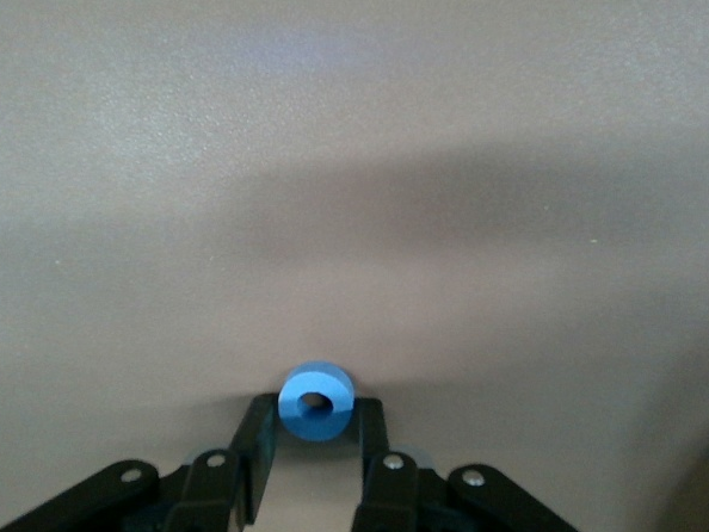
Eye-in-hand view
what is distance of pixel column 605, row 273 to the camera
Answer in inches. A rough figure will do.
6 inches.
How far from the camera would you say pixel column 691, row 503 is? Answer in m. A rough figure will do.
0.16 metres.
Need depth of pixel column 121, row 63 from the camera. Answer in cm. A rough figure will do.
14 centimetres.
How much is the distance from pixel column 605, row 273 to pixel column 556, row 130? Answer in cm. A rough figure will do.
5 centimetres.
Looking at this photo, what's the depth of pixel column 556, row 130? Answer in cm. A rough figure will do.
14 centimetres.
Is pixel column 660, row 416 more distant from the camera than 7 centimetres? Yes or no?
Yes.
